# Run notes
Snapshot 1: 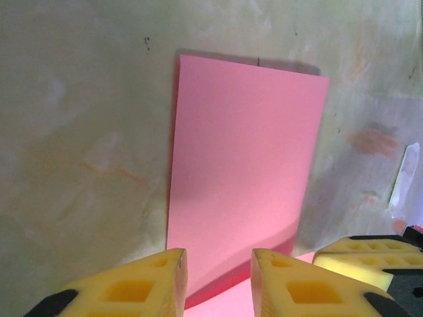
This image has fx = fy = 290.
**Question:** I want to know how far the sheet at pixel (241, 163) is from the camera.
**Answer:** approximately 5 inches

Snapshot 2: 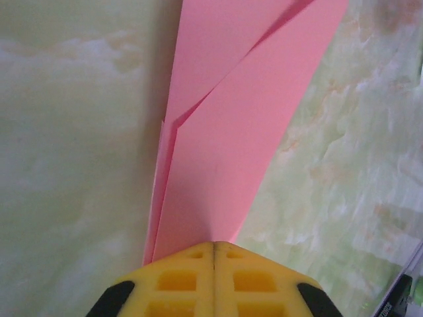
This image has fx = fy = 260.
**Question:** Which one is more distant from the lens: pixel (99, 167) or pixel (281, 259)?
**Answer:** pixel (281, 259)

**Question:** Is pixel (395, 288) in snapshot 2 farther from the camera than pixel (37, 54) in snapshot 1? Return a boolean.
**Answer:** true

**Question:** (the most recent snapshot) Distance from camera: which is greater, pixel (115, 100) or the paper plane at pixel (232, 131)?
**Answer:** the paper plane at pixel (232, 131)

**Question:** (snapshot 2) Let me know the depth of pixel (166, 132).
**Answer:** approximately 3 inches

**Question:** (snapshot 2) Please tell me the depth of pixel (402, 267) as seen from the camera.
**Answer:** approximately 14 inches

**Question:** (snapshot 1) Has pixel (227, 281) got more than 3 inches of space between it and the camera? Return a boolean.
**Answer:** true

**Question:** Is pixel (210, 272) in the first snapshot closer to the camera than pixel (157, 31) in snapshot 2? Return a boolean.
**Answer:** false

